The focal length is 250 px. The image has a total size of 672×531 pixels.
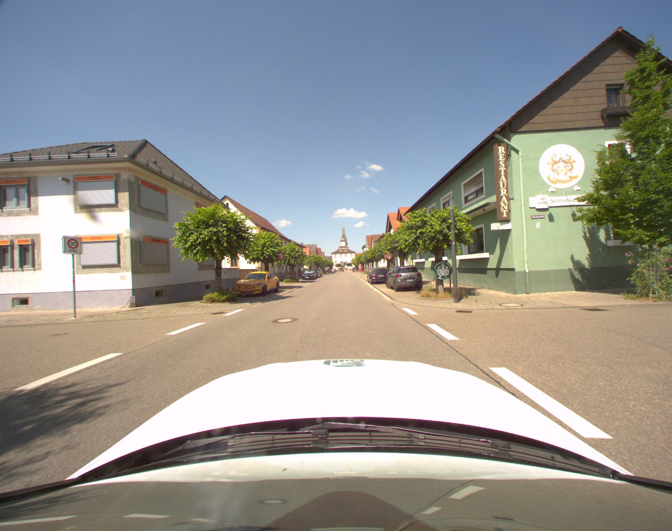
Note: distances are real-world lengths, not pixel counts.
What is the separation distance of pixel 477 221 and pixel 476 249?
236 centimetres

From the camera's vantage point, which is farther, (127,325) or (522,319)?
(127,325)

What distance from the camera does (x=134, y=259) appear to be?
1217 cm

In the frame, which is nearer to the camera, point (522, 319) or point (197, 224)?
point (522, 319)

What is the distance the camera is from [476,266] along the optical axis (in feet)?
48.9

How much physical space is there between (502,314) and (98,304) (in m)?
17.1

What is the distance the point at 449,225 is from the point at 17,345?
13.6 meters

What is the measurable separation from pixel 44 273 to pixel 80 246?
426 centimetres

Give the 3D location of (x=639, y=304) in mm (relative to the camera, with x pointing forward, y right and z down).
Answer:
(8231, 9780, 1294)

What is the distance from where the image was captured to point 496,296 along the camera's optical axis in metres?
11.5

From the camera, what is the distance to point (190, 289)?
16517mm

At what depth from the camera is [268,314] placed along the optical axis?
9032mm

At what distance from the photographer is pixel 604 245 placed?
37.3 feet

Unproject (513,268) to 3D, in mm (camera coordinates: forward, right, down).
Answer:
(11608, 8000, 219)

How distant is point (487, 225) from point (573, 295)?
483 centimetres

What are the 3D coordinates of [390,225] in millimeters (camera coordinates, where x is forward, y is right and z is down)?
(42484, 8463, -6484)

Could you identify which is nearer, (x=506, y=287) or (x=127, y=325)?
(x=127, y=325)

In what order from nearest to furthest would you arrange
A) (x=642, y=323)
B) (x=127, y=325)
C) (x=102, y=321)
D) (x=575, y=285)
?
(x=642, y=323) → (x=127, y=325) → (x=102, y=321) → (x=575, y=285)

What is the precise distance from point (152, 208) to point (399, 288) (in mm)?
14533

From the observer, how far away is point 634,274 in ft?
29.8

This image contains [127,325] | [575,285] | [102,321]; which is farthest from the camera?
[575,285]

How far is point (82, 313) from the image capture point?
11.0 meters

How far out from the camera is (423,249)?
1202cm
